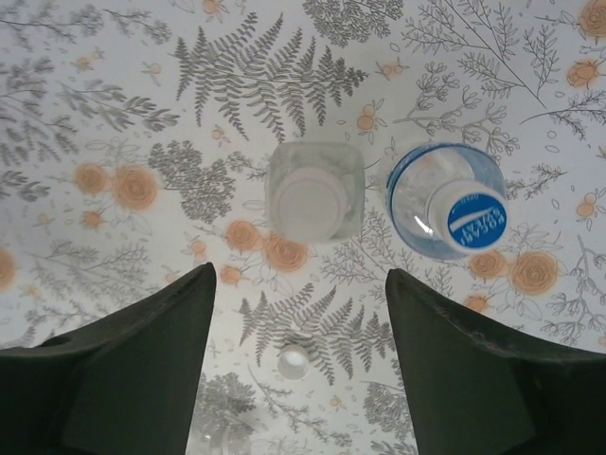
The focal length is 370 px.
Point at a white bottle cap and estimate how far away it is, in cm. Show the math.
Position in the image: (466, 210)
Edge pixels: (436, 190), (499, 238)
Apparent size = sqrt((499 - 436)^2 + (238 - 190)^2) = 79 px
Actual size ≈ 3.5 cm
Depth = focal length * actual size / apparent size = 370 * 3.5 / 79 = 16.4 cm
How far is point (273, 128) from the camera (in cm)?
31.2
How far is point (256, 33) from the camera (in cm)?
29.8
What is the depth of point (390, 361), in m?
0.35
